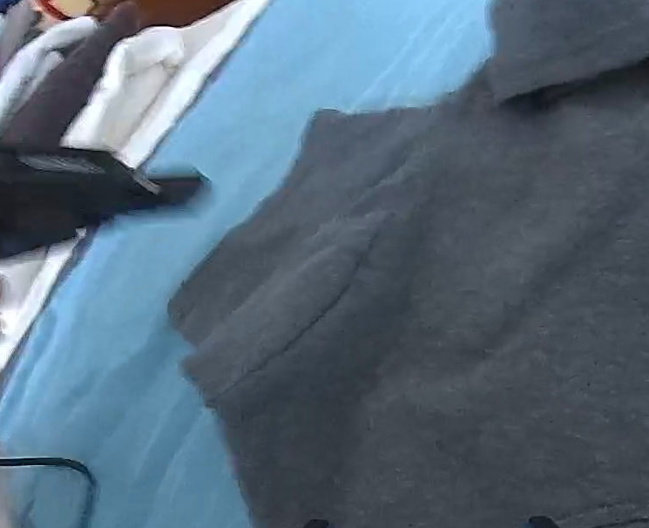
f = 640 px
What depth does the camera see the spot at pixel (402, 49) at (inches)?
Depth: 16.2 inches.
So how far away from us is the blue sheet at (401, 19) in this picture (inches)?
Approximately 17.7 inches.
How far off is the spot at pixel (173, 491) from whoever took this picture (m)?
Its depth is about 0.280 metres.
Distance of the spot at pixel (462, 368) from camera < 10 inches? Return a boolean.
true
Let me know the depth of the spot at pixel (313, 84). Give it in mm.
Depth: 473 millimetres.
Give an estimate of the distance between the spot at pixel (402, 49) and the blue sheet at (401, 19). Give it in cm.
approx 5.3 centimetres
